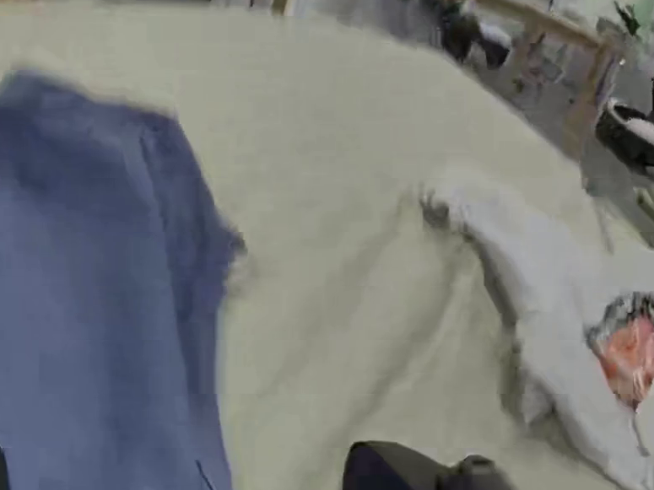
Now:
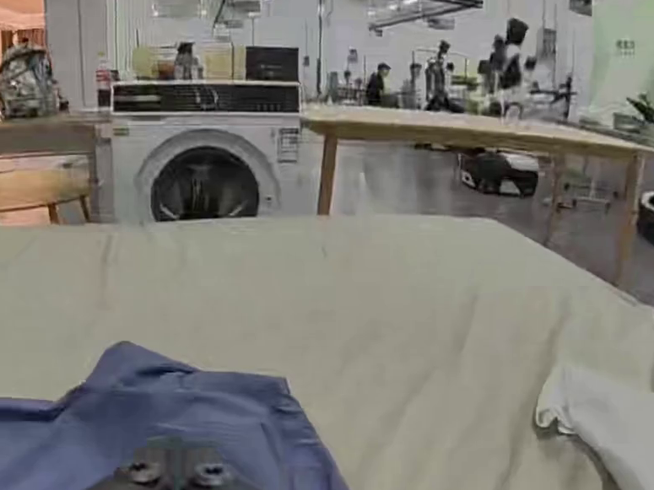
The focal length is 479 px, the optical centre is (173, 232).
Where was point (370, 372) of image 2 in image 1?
[267, 129]
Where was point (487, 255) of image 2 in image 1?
[420, 73]
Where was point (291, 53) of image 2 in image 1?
out of view
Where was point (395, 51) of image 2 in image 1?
out of view
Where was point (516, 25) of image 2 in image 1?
out of view
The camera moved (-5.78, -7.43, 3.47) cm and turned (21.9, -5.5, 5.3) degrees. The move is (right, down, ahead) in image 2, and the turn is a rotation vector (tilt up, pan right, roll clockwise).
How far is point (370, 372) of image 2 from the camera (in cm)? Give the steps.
Match in image 1: (267, 129)
Lens distortion: too large to triangulate
Depth ≈ 45.8 cm
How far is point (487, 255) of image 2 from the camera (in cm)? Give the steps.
Match in image 1: (420, 73)
Lens distortion: too large to triangulate
Depth ≈ 74.6 cm
